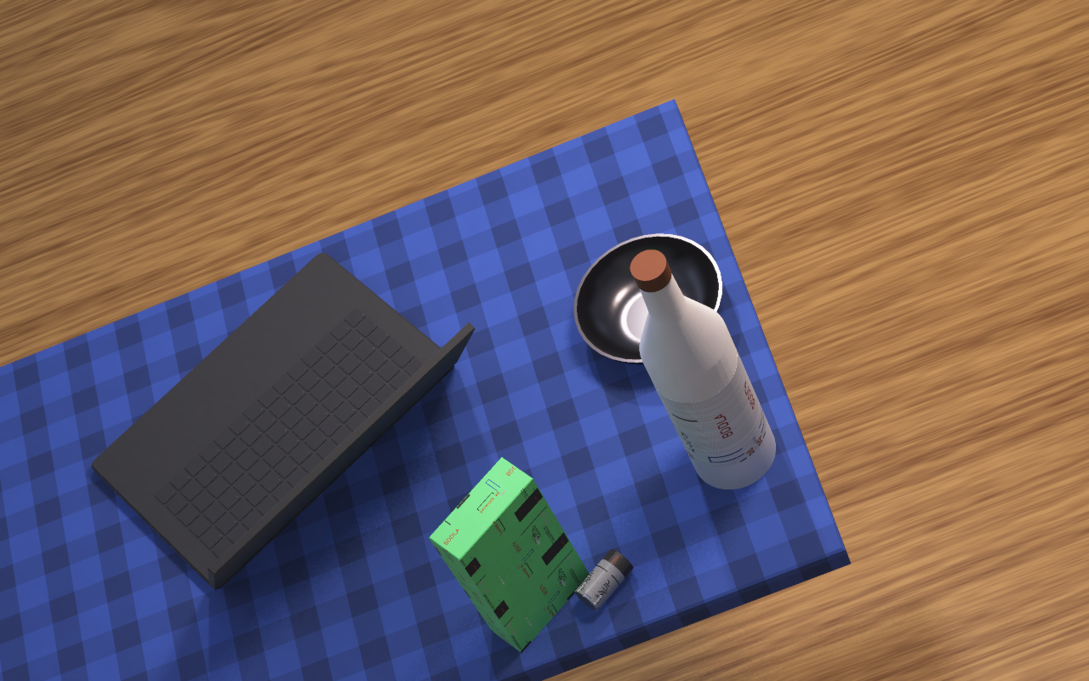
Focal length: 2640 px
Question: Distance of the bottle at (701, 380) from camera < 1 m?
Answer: Nope

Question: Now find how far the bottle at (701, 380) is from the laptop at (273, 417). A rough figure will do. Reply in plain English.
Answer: The laptop at (273, 417) and the bottle at (701, 380) sit about 0.5 m from each other.

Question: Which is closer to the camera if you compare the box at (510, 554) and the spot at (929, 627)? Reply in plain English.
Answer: Weighing the box at (510, 554) against the spot at (929, 627) for camera distance, the nearer is the box at (510, 554).

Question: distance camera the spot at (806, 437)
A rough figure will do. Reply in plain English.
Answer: The photo places the spot at (806, 437) at a depth of 3.2 m.

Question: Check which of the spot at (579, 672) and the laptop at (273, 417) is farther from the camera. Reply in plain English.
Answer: Between the spot at (579, 672) and the laptop at (273, 417), the object deeper in the scene is the spot at (579, 672).

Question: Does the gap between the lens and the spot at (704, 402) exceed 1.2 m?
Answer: Yep

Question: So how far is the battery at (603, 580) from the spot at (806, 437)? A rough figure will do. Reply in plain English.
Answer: distance from the battery at (603, 580) to the spot at (806, 437) is roughly 0.9 m

